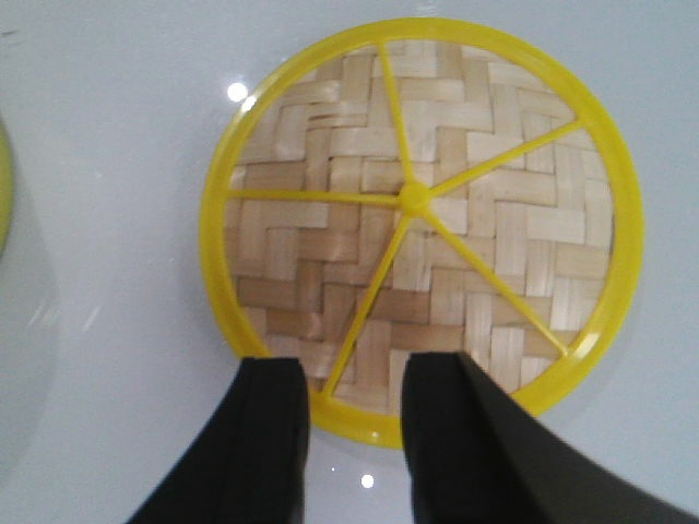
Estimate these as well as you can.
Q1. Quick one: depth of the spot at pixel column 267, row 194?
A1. Roughly 27 cm from the viewpoint.

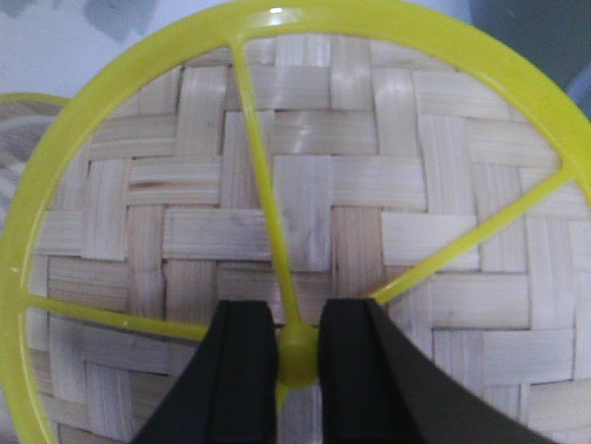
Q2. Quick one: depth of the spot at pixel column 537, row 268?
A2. Roughly 13 cm from the viewpoint.

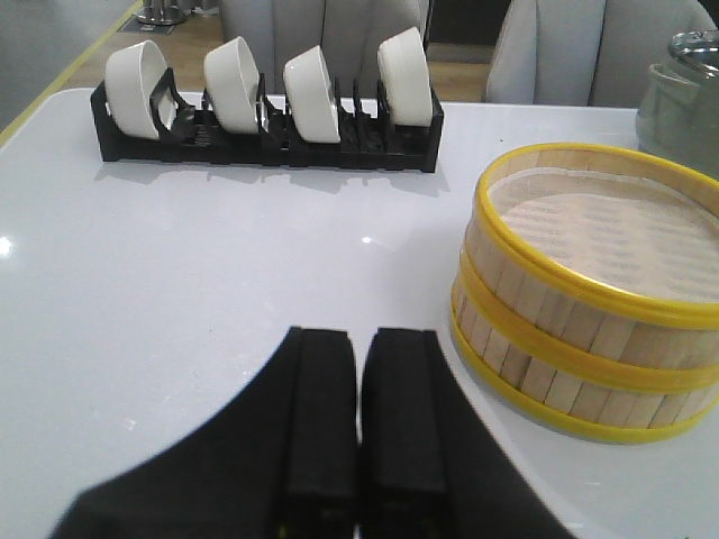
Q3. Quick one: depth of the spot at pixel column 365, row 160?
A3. Roughly 68 cm from the viewpoint.

